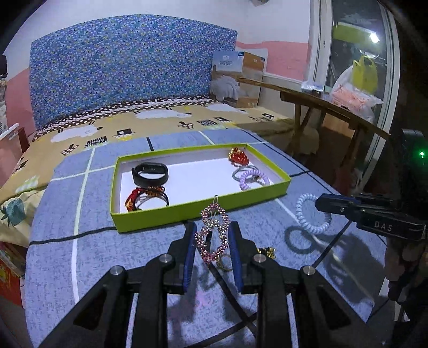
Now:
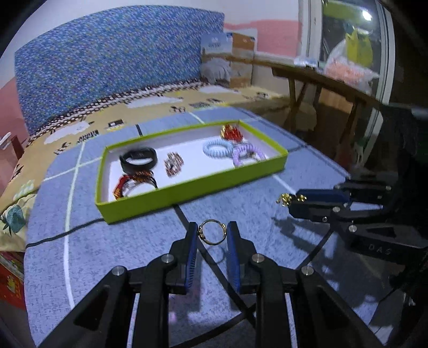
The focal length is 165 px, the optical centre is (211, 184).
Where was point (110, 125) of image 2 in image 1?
[119, 133]
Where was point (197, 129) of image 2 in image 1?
[207, 150]
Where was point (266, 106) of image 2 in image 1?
[271, 129]
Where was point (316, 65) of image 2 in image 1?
[322, 89]
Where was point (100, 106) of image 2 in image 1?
[109, 112]
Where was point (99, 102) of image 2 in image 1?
[109, 108]
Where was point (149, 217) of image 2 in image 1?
[160, 230]
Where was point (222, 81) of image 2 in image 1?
[230, 99]
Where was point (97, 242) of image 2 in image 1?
[107, 249]
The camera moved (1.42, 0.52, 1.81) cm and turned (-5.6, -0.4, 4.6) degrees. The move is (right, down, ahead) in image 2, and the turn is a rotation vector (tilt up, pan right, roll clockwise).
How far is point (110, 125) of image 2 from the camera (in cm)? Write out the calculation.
Same point in image 1: (119, 133)
Lens distortion: too large to triangulate
Depth by eye: about 59.0 cm
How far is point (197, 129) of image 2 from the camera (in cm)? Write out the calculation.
Same point in image 1: (207, 150)
Lens distortion: small
Without the rotation = (207, 150) rotated by (5.6, 0.4, -4.6) degrees = (205, 133)
Shift in x = 205 - 197 = 8 px, too small to triangulate
Depth by eye: about 31.3 cm
